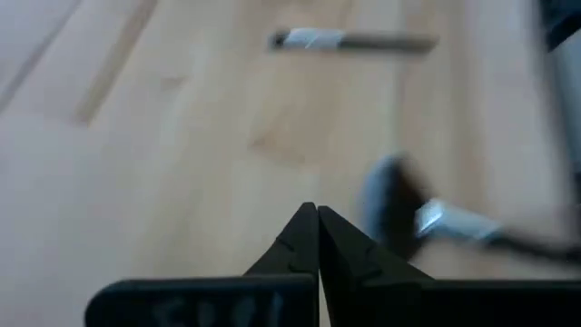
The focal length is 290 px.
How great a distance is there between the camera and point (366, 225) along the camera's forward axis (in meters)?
0.185

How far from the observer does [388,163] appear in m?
0.205

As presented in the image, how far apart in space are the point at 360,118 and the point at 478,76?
4.85 inches

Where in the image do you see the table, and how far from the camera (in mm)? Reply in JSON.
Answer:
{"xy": [304, 177], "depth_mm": 189}

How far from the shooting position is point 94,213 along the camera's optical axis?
0.514ft

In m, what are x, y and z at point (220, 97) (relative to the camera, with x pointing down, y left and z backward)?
(-0.046, 0.049, -0.197)

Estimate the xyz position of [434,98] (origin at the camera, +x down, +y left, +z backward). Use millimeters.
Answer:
(-54, -113, -234)

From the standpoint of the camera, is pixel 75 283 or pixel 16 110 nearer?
pixel 75 283

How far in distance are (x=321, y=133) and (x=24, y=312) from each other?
0.184m

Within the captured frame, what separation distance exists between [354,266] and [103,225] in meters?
0.147

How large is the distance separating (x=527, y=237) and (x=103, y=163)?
282 millimetres

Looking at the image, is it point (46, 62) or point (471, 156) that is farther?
point (471, 156)

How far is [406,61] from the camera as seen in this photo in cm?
24.1

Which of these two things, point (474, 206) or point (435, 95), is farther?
point (435, 95)

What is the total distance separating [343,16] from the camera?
0.242 metres

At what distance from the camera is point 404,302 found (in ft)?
0.138

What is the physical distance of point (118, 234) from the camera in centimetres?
15.5

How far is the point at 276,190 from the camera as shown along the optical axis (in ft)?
0.599
